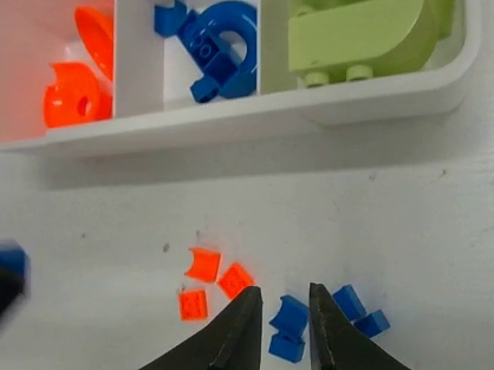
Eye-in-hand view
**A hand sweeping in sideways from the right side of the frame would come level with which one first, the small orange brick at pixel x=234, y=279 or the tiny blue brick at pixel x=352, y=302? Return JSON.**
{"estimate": "the tiny blue brick"}

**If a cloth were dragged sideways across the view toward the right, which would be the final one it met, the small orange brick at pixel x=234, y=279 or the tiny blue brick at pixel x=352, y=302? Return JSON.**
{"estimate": "the tiny blue brick"}

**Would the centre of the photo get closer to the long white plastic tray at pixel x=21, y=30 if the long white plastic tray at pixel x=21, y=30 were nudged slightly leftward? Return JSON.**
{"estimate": "no"}

